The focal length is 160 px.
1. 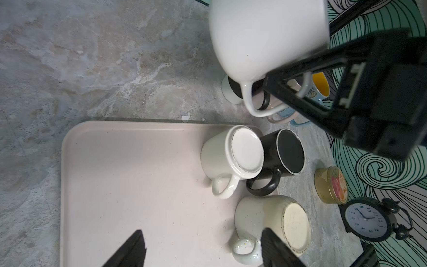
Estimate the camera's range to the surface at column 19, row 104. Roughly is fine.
19 cm
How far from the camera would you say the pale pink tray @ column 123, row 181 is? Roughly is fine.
22 cm
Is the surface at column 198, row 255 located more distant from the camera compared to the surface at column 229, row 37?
Yes
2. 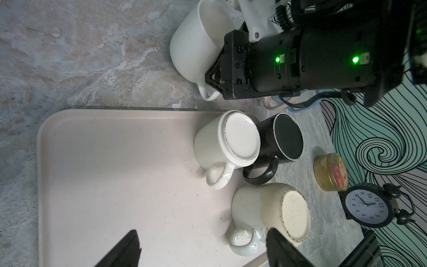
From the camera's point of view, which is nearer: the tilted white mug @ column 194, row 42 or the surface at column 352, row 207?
The tilted white mug @ column 194, row 42
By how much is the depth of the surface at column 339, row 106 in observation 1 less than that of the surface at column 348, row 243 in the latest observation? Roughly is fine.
34 cm
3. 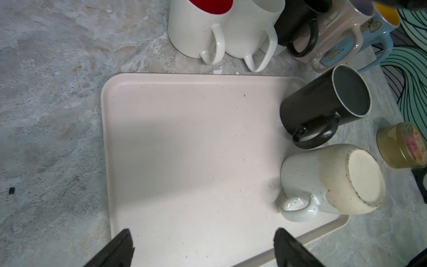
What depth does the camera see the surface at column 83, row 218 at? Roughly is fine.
17 cm
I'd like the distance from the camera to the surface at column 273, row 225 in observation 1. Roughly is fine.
24 cm
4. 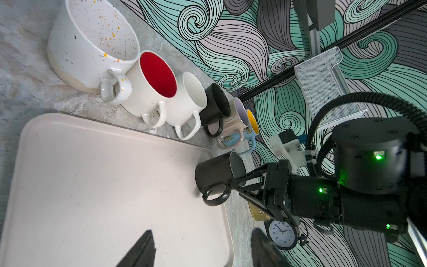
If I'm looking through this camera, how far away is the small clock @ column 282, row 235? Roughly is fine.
59 cm
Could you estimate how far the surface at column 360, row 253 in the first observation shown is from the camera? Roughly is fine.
52 cm
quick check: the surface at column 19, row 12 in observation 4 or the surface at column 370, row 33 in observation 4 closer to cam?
The surface at column 19, row 12 in observation 4
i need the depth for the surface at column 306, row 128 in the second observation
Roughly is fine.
53 cm
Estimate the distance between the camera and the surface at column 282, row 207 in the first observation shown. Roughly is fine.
25 cm
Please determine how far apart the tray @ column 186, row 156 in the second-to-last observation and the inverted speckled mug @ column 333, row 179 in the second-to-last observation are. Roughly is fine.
19 cm
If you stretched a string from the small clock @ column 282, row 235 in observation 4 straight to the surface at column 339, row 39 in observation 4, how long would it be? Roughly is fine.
77 cm
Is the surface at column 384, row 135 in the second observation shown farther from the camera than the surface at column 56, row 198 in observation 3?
Yes
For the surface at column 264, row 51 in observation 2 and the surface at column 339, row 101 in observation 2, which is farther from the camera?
The surface at column 339, row 101 in observation 2
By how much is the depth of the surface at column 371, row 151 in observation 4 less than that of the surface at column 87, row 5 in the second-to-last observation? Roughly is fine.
7 cm
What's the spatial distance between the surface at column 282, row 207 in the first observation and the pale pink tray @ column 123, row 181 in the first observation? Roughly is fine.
24 cm
